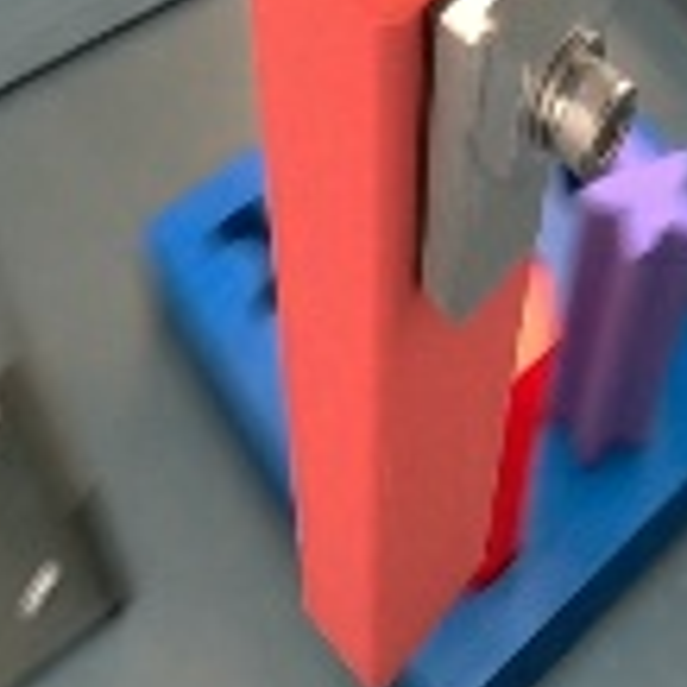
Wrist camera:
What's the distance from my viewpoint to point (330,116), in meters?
0.130 m
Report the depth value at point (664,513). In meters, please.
0.406 m
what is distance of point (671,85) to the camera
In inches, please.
22.7 in
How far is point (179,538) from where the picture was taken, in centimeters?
45.1 cm
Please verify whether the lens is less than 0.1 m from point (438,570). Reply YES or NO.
NO
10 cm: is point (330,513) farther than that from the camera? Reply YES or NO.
YES
